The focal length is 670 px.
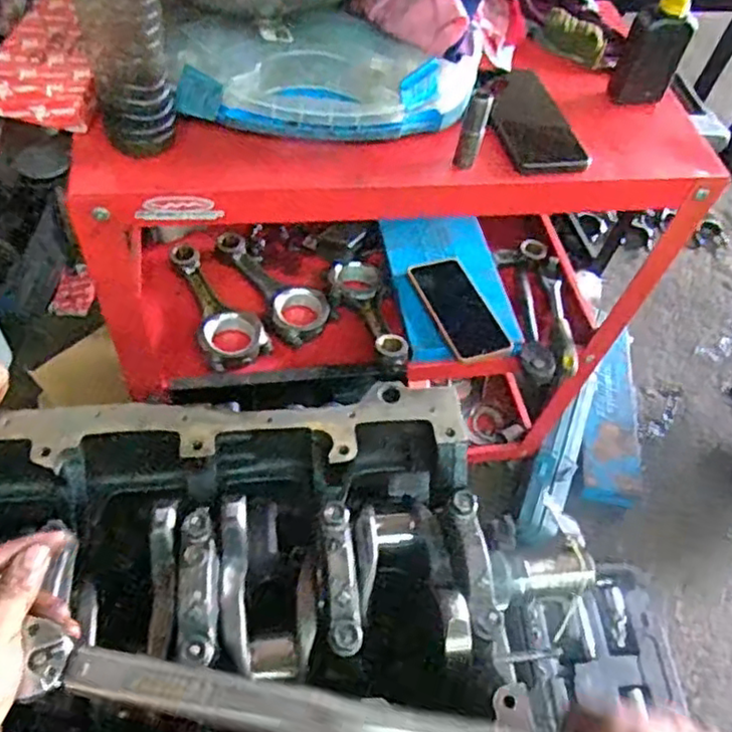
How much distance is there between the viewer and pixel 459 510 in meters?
0.52

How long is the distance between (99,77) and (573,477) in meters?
0.98

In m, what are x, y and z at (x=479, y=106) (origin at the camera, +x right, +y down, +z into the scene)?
(0.100, -0.229, 0.593)

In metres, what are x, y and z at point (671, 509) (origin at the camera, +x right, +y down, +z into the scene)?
(0.569, 0.267, 1.257)

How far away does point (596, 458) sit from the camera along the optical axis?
50.05 inches

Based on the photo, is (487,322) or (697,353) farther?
(697,353)

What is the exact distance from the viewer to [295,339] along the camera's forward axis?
906 mm

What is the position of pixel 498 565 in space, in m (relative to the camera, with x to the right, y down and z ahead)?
(0.107, 0.161, 0.543)

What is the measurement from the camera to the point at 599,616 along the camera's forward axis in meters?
1.10

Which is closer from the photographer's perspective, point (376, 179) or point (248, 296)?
point (376, 179)

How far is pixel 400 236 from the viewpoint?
977mm

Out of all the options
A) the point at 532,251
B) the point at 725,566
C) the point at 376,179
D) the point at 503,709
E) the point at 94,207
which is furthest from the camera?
the point at 725,566

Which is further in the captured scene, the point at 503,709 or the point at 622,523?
the point at 622,523

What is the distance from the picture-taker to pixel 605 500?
1236 mm

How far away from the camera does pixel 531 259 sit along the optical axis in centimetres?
103.0

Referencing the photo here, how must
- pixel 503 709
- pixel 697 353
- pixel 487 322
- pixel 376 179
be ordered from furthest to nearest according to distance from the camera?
pixel 697 353
pixel 487 322
pixel 376 179
pixel 503 709

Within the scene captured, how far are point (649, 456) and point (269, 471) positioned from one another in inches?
38.43

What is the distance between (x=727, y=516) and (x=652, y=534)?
0.17 meters

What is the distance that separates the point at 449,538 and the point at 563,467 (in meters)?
0.71

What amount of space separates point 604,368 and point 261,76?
983mm

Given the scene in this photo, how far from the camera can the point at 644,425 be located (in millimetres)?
1362

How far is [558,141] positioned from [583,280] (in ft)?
2.75

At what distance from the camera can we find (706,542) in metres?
1.24
